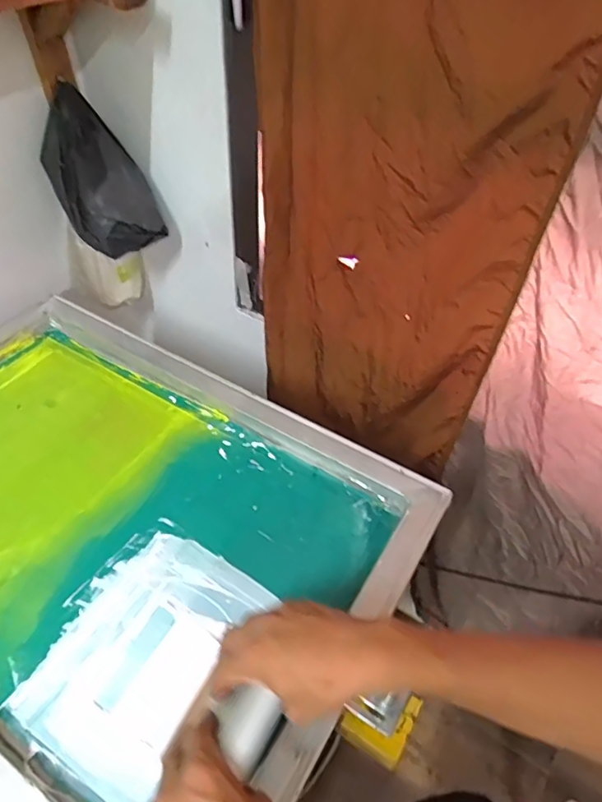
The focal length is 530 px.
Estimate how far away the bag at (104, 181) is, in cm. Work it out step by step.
Opposite edges: (56, 84), (144, 248)
Physical size ≈ 29.5 cm
Size in pixels = √((144 − 56)² + (248 − 84)²) = 186 px
Distance from the camera = focal length × physical size ÷ size in pixels = 530 × 29.5 ÷ 186 = 84.1 cm
